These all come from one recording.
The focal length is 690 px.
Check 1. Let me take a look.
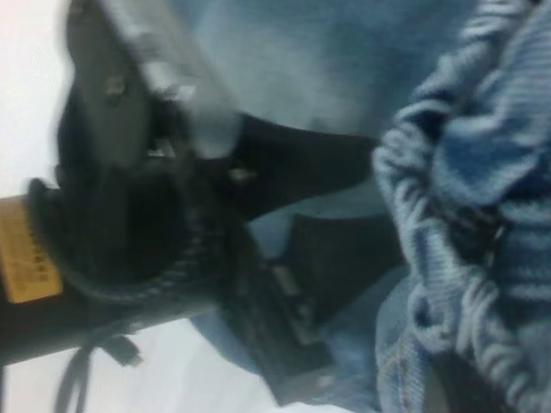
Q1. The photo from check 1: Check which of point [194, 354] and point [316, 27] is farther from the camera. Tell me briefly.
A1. Looks like point [194, 354].

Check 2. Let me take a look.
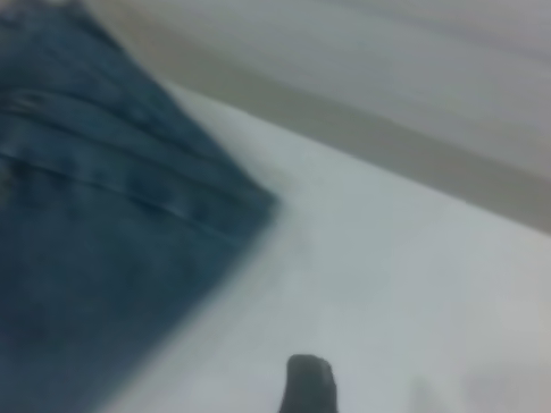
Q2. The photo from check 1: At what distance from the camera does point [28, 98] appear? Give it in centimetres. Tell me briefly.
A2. 68.0 centimeters.

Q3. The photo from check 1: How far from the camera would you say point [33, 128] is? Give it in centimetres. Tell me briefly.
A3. Point [33, 128] sits about 66.6 centimeters away.

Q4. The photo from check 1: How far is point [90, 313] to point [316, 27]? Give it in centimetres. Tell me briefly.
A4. That's roughly 19.6 centimeters.

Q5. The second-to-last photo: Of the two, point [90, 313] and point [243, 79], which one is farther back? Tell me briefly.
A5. Point [243, 79] is deeper.

